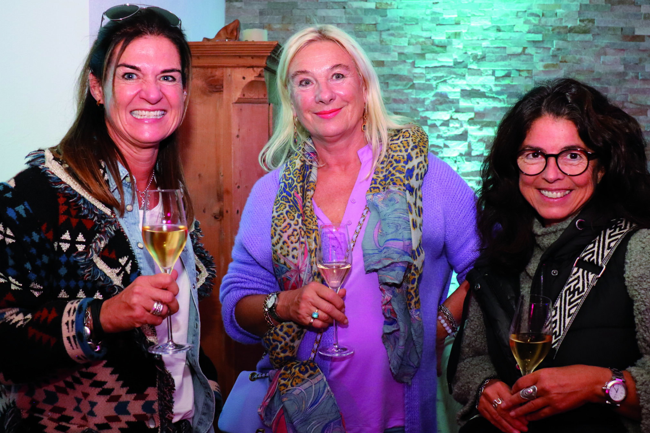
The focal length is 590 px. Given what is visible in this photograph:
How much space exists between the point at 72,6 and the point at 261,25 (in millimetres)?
2722

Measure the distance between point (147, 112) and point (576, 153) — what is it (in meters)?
1.07

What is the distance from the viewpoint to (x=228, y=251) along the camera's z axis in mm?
2963

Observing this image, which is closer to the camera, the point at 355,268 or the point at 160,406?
the point at 160,406

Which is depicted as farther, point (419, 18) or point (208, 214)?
point (419, 18)

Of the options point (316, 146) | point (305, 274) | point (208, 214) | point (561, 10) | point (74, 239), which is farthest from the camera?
point (561, 10)

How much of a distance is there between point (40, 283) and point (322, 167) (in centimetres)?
91

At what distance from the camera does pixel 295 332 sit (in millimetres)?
1666

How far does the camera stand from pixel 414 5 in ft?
14.9

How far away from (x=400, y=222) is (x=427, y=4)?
3.38 metres

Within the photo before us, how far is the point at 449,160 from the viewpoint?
15.0 feet

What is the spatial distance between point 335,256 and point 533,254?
1.69 ft

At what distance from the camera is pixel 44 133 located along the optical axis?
7.01 ft

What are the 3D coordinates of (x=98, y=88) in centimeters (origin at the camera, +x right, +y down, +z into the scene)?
(-57, -32, 150)

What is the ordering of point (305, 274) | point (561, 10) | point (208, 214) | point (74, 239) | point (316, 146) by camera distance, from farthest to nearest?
1. point (561, 10)
2. point (208, 214)
3. point (316, 146)
4. point (305, 274)
5. point (74, 239)

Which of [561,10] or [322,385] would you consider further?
[561,10]

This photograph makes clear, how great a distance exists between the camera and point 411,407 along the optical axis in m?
1.65

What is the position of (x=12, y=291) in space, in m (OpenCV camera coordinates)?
(-0.64, 0.15, 1.21)

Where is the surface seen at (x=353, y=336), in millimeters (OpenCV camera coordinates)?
(78, 333, 1634)

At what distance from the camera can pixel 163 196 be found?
4.20 ft

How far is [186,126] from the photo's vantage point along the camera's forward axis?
9.51 feet

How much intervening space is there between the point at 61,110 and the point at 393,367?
4.82 feet

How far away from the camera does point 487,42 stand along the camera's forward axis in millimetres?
4497
